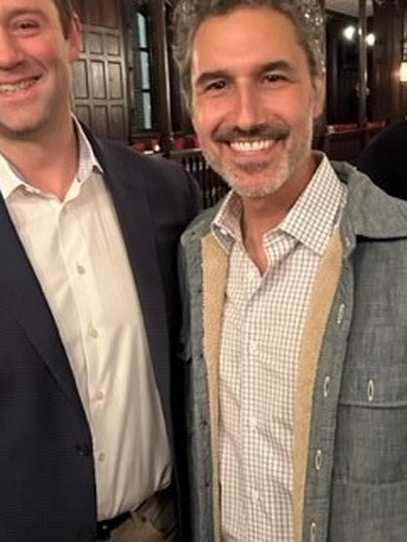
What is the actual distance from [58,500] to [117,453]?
0.13 metres

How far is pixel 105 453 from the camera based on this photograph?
50.7 inches

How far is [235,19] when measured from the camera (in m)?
1.16

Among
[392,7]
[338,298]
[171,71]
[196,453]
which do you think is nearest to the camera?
[338,298]

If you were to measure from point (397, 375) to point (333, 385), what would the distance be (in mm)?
88

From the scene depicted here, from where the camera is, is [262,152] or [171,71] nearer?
[262,152]

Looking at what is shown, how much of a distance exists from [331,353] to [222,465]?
1.01ft

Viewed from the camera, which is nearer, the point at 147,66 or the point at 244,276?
the point at 244,276

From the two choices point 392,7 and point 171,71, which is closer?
point 171,71

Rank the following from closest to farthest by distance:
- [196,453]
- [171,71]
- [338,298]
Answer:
[338,298]
[196,453]
[171,71]

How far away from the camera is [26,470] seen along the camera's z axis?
3.98ft

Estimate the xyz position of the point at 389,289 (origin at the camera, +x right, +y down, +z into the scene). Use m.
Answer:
(0.26, 0.03, 1.03)

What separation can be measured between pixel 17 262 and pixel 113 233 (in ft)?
0.74

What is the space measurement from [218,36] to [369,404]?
61 cm

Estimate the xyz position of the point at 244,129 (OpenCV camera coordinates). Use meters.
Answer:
(0.06, -0.22, 1.14)

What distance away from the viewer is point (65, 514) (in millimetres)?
1232

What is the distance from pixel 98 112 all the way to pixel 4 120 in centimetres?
894

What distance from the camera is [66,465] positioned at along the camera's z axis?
4.01 feet

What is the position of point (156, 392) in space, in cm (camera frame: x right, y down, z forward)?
(-9, 22, 135)

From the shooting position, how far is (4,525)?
1.22 metres

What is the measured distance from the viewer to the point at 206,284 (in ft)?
4.02

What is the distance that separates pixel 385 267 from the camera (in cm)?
104

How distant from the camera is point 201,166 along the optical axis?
7.50 metres
